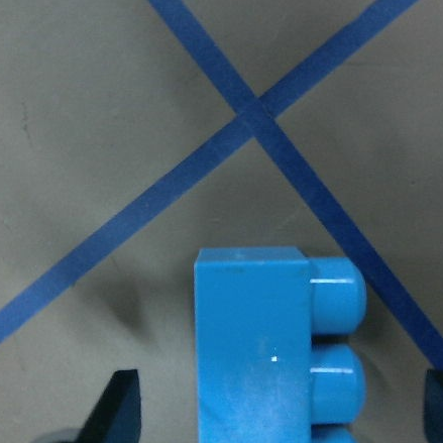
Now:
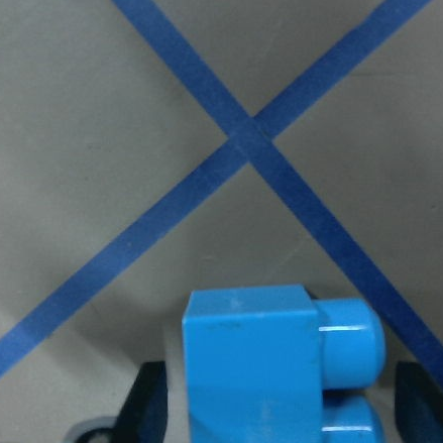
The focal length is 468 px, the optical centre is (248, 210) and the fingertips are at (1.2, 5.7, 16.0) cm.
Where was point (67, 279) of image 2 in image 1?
[91, 233]
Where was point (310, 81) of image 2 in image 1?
[309, 68]
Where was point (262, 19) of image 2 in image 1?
[270, 12]
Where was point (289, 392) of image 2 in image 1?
[283, 331]
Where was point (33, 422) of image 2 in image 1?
[55, 363]
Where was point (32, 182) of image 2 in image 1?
[64, 146]
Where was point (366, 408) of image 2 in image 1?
[350, 353]
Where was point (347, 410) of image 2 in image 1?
[332, 354]
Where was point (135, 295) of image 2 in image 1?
[151, 251]
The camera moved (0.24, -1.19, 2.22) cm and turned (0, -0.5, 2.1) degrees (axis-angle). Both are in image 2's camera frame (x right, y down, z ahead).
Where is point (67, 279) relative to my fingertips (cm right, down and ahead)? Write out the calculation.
Match in image 1: (91, 233)
Lens distortion: small
Without the rotation = (91, 233) rotated by (0, 0.5, -2.1) degrees = (96, 239)
Disparity in y = 239 - 279 = -40 px
Pixels from centre = 239 - 210 = 29 px
Depth = (focal length · move down - pixels from centre · move ahead) / disparity = (468 · (-1.19) - 29 · 2.22) / (-40) = (-556.92 - 64.38) / (-40) = -621.3 / (-40) = 15.5 cm
Right of the camera = (x - centre x) · depth / focal length = (67 - 248) · 15.5 / 468 = -6.0 cm
Down from the camera = (y - centre y) · depth / focal length = (279 - 210) · 15.5 / 468 = 2.3 cm
Offset = (right, down, depth) - fingertips = (-6.0, 2.3, 15.5) - (1.2, 5.7, 16.0) = (-7.2, -3.4, -0.5) cm
Between the fingers? no
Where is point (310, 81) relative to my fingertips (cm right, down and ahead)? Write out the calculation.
Match in image 1: (309, 68)
Lens distortion: small
Without the rotation = (309, 68) rotated by (0, 0.5, -2.1) degrees = (308, 66)
Disparity in y = 66 - 81 = -15 px
Pixels from centre = 66 - 210 = -144 px
Depth = (focal length · move down - pixels from centre · move ahead) / disparity = (468 · (-1.19) - (-144) · 2.22) / (-15) = (-556.92 - (-319.68)) / (-15) = -237.24 / (-15) = 15.8 cm
Right of the camera = (x - centre x) · depth / focal length = (310 - 248) · 15.8 / 468 = 2.1 cm
Down from the camera = (y - centre y) · depth / focal length = (81 - 210) · 15.8 / 468 = -4.4 cm
Offset = (right, down, depth) - fingertips = (2.1, -4.4, 15.8) - (1.2, 5.7, 16.0) = (0.9, -10.1, -0.2) cm
Between the fingers? no
